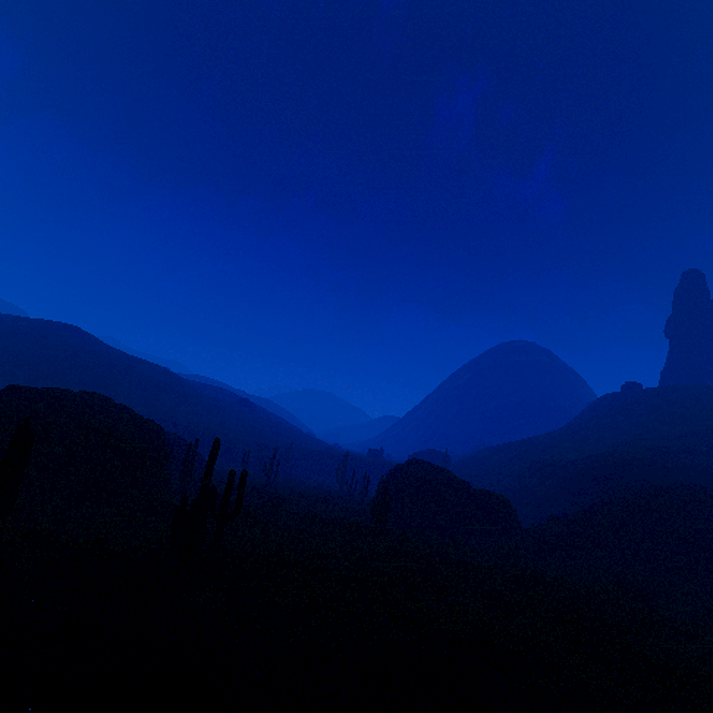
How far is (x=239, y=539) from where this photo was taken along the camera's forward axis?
1908 centimetres

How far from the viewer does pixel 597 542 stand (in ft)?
99.0

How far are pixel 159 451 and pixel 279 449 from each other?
176 ft

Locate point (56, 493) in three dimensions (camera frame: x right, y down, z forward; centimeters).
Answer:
(-1308, 598, 2040)

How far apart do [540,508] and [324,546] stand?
124ft

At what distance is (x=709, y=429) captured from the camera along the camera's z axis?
5675cm

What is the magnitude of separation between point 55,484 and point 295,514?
1339 centimetres

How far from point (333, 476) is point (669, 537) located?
5307 cm

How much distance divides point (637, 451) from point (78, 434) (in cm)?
5380

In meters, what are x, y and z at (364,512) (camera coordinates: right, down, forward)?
(0.64, 12.56, 37.52)

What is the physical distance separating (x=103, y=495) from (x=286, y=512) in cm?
1116

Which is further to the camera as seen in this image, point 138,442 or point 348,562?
point 138,442

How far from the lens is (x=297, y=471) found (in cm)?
7563

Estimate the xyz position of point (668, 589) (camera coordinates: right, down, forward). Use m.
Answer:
(16.00, 11.93, 23.83)

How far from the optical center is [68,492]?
20.6m

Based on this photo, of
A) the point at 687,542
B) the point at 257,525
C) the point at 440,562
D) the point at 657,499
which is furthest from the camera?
the point at 657,499

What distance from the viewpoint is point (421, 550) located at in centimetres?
2412

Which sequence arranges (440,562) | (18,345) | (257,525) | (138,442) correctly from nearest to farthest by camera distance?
(440,562) → (257,525) → (138,442) → (18,345)

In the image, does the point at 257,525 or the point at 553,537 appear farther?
the point at 553,537

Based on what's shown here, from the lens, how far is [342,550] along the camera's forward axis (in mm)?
20533

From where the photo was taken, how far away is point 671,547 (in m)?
29.6

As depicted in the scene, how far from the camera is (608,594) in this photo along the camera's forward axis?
2097cm

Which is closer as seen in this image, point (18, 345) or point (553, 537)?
point (553, 537)
